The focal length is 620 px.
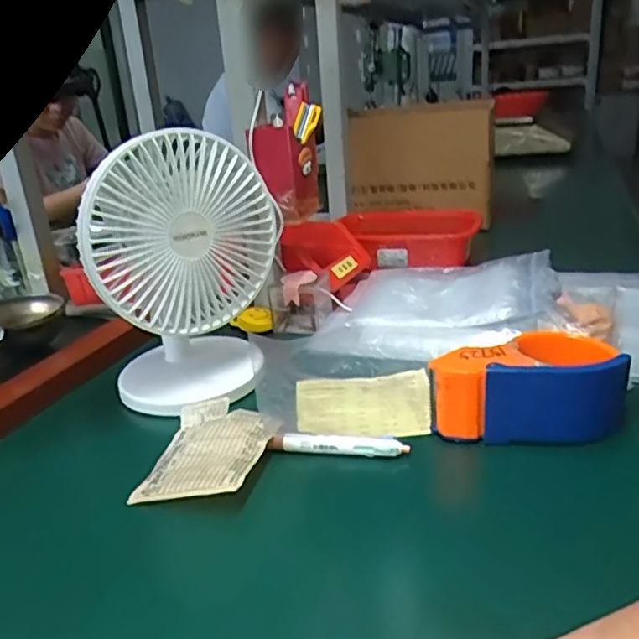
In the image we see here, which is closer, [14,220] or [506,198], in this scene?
[14,220]

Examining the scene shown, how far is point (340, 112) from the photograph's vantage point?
948 mm

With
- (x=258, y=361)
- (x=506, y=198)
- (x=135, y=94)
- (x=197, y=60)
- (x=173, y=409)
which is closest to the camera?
(x=173, y=409)

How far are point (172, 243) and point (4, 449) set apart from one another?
0.726ft

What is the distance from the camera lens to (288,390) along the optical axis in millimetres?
552

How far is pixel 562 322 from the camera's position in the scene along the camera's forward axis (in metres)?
0.556

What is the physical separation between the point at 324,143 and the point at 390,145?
0.736ft

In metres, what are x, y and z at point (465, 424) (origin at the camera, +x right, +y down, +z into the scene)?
(0.108, 0.077, 0.454)

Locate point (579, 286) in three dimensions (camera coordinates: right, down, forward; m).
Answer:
(0.286, -0.036, 0.679)

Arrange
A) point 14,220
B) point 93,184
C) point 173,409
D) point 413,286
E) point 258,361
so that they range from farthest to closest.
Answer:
point 14,220 > point 413,286 > point 258,361 > point 173,409 > point 93,184

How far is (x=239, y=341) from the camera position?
62.2 cm

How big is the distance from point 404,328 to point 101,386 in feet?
0.959

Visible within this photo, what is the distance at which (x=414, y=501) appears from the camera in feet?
1.501

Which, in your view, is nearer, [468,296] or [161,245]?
[161,245]

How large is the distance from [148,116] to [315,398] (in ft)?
2.394

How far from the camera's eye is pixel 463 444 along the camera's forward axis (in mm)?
456

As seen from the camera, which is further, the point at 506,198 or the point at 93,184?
the point at 506,198

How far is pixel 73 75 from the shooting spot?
1361 millimetres

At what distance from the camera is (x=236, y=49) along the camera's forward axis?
25.35 inches

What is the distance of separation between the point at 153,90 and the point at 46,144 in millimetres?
704

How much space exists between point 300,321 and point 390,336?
0.140 meters

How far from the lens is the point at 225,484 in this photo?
1.338 ft

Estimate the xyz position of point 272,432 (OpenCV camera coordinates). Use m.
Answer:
(-0.035, 0.086, 0.471)
